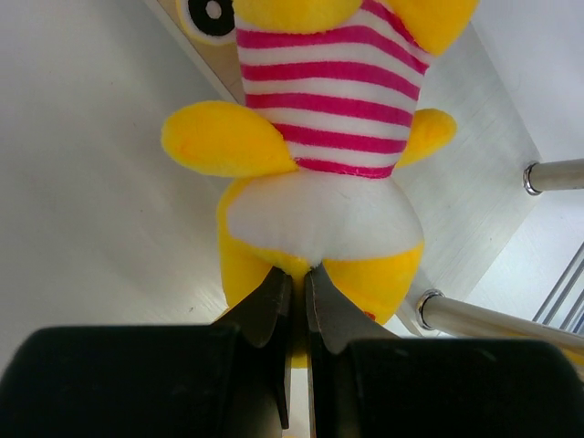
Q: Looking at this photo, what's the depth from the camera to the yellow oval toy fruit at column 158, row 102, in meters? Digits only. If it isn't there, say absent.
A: absent
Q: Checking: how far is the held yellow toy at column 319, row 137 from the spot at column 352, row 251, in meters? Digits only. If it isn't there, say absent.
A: 0.044
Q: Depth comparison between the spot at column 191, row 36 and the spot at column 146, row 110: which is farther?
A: spot at column 146, row 110
